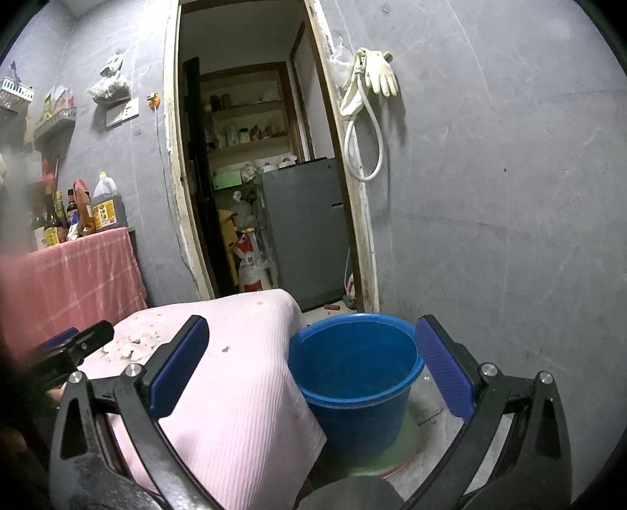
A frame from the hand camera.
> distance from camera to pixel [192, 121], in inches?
Around 57.2 in.
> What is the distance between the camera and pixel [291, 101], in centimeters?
Around 189.9 cm.
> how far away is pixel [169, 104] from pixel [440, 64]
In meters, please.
Around 0.967 m.
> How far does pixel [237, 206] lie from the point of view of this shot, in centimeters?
Around 182.0 cm.
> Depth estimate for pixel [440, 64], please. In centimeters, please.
Around 44.9 cm.
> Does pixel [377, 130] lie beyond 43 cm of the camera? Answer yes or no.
Yes.
